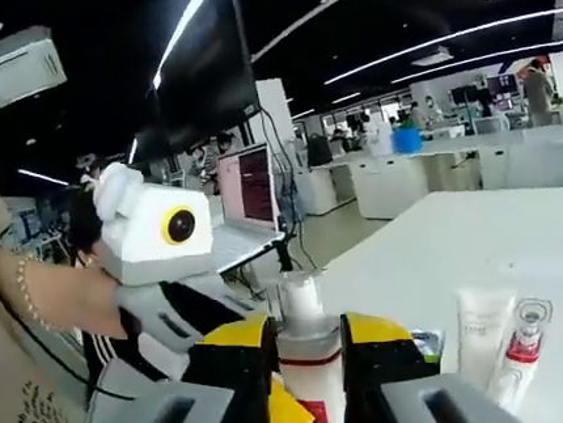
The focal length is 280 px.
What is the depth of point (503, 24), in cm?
303.3
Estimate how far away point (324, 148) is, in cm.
381.0
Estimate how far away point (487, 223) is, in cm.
69.5
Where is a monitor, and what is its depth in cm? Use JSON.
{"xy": [246, 181], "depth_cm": 77.5}
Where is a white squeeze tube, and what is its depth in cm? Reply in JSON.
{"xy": [485, 309], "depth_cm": 19.5}
